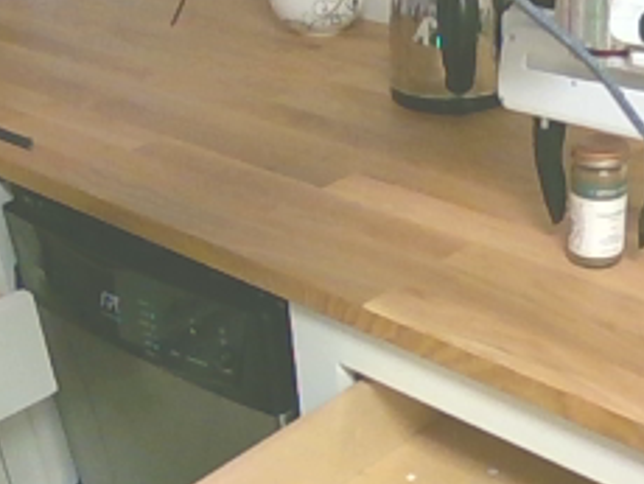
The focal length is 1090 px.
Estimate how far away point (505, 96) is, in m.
0.92
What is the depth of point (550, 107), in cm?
89.6
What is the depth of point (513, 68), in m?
0.90
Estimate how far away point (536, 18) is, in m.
0.88
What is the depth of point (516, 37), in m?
0.89
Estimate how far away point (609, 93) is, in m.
0.85
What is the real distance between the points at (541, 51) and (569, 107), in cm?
5.0
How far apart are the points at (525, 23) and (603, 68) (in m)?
0.08
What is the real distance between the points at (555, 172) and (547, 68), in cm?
9.0
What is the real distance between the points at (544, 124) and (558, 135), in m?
0.02
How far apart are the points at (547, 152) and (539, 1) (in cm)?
12.4
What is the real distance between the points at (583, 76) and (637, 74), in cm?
4.7
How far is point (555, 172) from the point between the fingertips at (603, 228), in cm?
6.3
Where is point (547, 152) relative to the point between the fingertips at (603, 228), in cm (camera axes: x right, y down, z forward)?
-4.9, -6.3, -1.2
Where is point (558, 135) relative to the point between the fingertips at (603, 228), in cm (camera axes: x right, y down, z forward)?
-4.1, -7.4, -2.7
